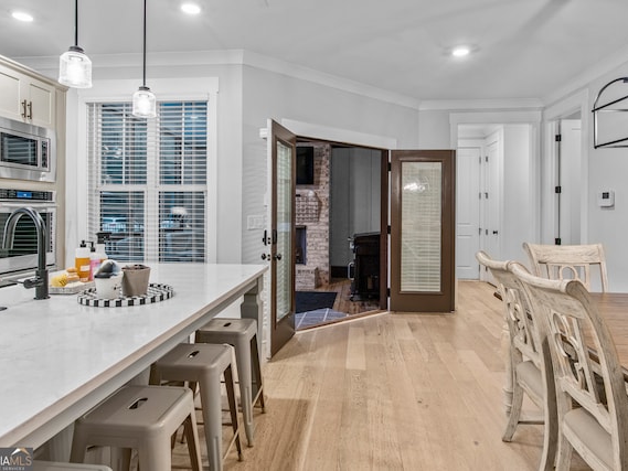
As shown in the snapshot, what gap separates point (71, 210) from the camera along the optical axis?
3929 mm

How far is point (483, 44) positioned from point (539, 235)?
2.70m

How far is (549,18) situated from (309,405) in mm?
3214

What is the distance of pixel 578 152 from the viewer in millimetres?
5354

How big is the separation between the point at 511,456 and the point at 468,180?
6.30 metres

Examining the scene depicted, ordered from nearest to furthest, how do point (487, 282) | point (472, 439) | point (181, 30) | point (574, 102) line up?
1. point (472, 439)
2. point (181, 30)
3. point (574, 102)
4. point (487, 282)

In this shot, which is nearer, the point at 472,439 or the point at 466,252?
the point at 472,439

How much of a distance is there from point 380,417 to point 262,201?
7.19ft

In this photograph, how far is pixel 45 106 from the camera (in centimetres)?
360

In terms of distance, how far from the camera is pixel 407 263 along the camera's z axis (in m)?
5.15

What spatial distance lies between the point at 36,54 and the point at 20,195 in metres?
1.55

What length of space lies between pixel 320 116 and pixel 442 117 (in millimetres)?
1788

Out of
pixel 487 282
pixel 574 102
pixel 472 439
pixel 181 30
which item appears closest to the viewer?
pixel 472 439

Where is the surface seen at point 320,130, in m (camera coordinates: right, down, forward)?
(0.07, -1.07, 4.36)

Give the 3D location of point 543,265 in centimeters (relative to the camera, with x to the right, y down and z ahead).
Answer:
(148, 19, 275)

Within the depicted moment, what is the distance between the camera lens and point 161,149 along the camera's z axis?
12.9ft

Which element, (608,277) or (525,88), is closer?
(608,277)

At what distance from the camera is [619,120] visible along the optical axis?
3.84 m

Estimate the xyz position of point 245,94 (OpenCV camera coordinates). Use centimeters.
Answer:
(-62, -127, 387)

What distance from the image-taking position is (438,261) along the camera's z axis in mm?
5111

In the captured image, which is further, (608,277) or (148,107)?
(608,277)

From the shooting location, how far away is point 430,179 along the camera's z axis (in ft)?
16.7

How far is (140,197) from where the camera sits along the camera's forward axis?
394 cm
